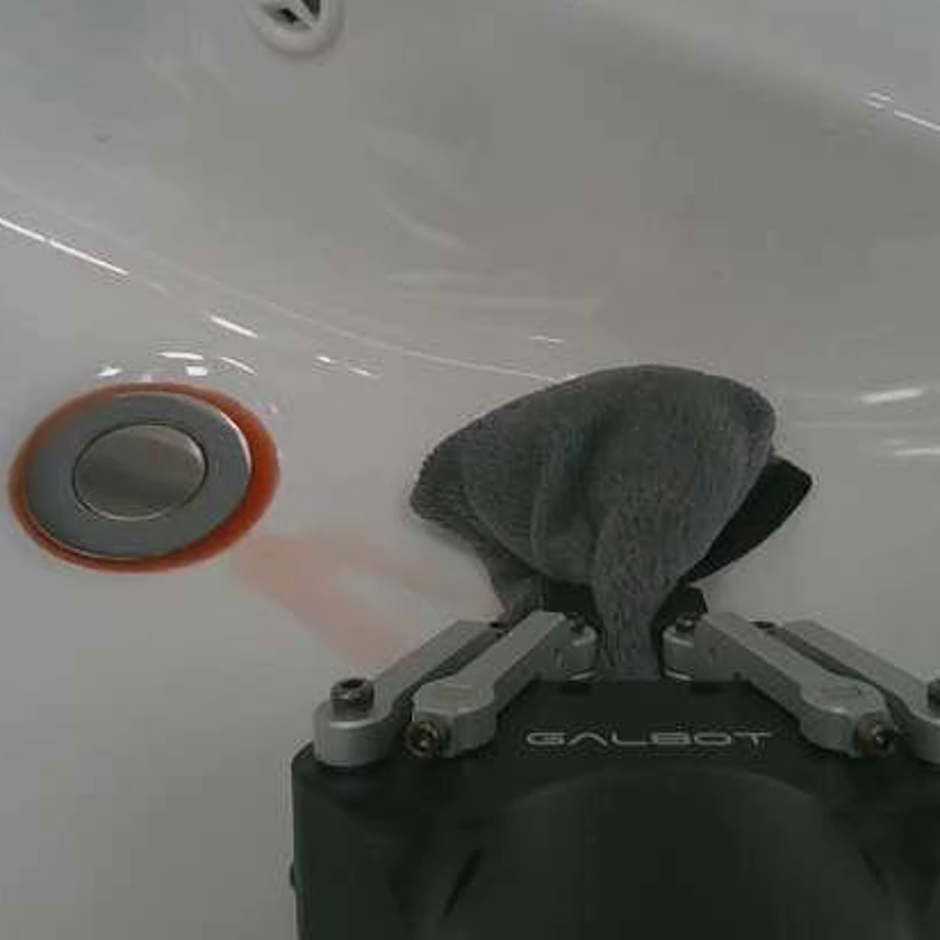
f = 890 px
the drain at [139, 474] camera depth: 25.1 centimeters.
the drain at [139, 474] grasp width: 7.1 centimeters.
